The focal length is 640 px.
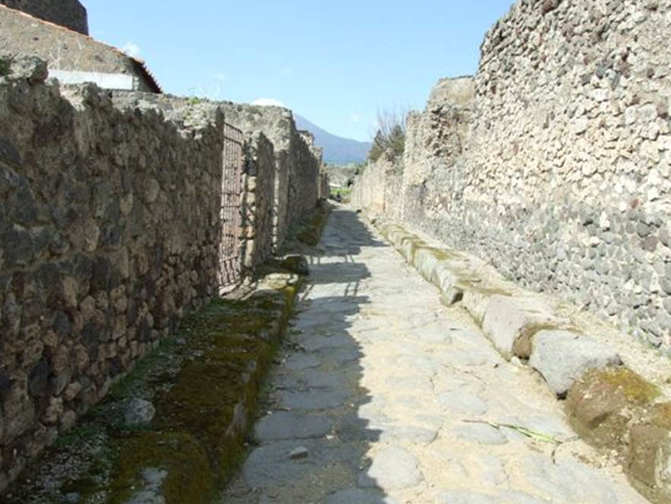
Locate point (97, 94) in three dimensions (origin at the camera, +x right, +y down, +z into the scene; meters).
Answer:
(-1.05, -0.69, 2.83)

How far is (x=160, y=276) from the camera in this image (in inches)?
156

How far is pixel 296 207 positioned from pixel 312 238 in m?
2.56

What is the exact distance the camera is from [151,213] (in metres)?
3.76

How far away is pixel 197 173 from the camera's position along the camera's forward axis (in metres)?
4.92

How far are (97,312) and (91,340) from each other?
0.46 feet

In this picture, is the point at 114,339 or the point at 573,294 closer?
the point at 114,339

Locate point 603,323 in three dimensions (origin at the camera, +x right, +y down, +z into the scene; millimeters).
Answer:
(2174, 577, 5128)

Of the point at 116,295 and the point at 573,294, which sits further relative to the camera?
the point at 573,294

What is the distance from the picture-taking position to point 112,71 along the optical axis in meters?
14.2

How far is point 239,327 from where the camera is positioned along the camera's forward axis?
4629 mm

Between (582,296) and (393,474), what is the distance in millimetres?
3333

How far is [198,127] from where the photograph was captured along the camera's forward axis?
5.04 metres

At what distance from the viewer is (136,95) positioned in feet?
23.3

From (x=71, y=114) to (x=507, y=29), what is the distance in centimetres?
733

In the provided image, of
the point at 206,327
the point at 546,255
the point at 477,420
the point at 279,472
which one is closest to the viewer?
the point at 279,472

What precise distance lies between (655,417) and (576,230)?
9.76 feet

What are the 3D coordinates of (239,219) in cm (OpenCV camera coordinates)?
(-110, -38, 735)

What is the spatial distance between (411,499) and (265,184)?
6.52m

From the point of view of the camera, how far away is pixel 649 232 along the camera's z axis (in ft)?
14.7

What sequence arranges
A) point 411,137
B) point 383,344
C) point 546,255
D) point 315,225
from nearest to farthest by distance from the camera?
point 383,344, point 546,255, point 315,225, point 411,137

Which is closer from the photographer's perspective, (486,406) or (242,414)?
(242,414)

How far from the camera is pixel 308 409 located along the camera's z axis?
3.88 metres
